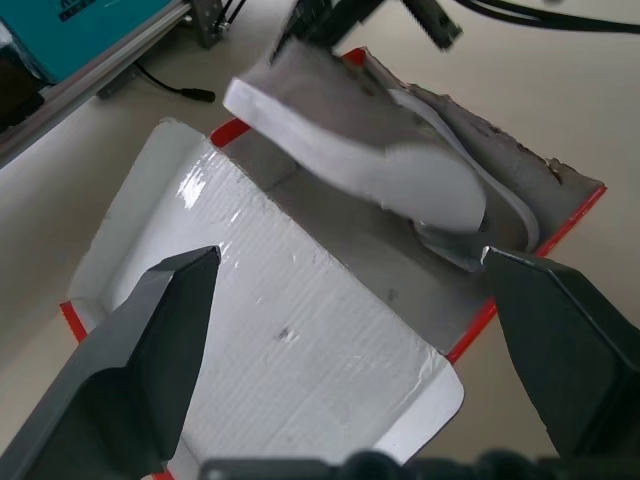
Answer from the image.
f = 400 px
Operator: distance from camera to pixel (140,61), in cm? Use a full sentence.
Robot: In camera coordinates, pixel (140,61) has a depth of 43.3 cm.
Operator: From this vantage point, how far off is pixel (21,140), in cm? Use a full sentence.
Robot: Pixel (21,140) appears at a camera distance of 31.0 cm.
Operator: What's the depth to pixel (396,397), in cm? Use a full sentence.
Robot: The distance between the lens and pixel (396,397) is 16.9 cm.
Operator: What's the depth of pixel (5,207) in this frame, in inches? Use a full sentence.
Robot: The camera sees pixel (5,207) at a depth of 13.4 in.
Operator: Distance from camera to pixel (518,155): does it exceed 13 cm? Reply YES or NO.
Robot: YES
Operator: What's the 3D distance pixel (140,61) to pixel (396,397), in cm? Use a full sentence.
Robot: The Euclidean distance from pixel (140,61) to pixel (396,397) measures 44.3 cm.
